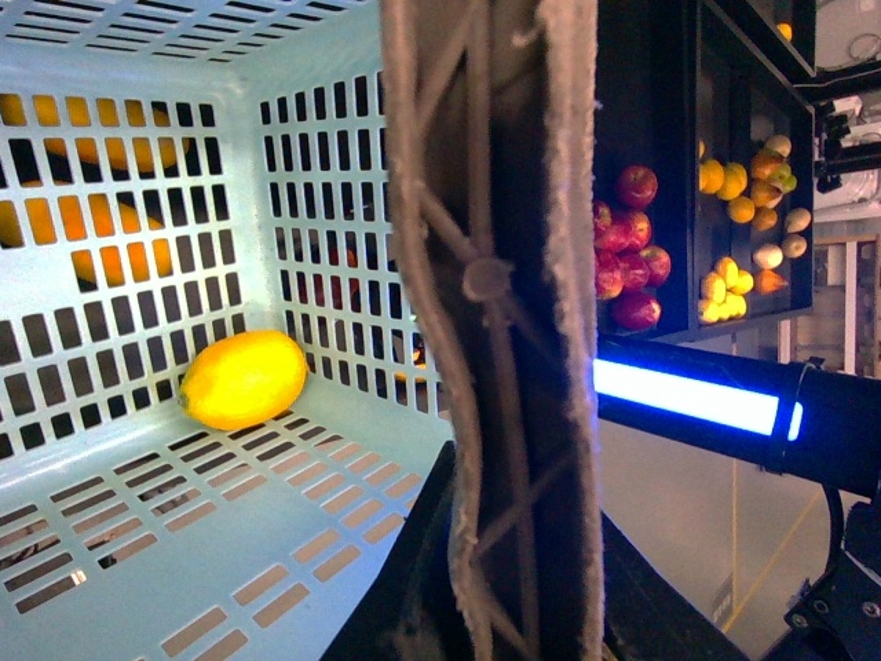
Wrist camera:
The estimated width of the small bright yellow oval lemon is 8 centimetres.
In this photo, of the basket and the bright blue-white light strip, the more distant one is the bright blue-white light strip.
